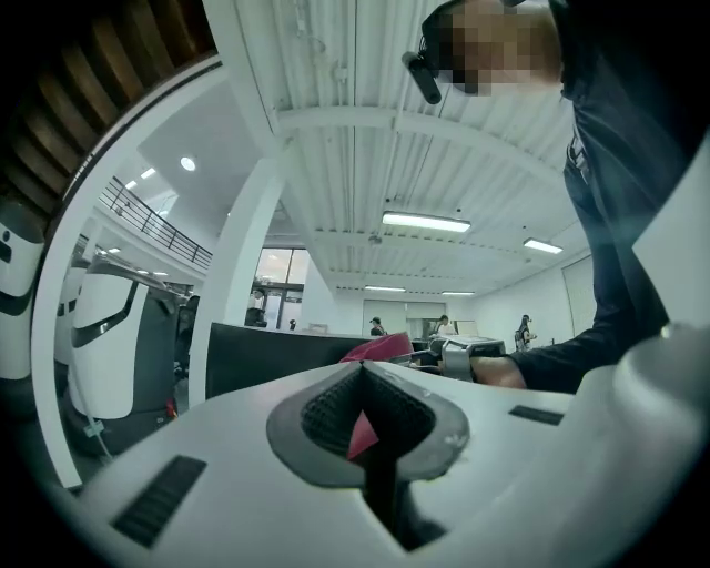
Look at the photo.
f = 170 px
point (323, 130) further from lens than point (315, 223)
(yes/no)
No.
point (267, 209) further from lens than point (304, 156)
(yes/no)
No.
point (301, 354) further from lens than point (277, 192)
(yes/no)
No.
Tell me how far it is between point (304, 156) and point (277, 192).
0.64 meters.
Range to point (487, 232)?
2.56 meters.
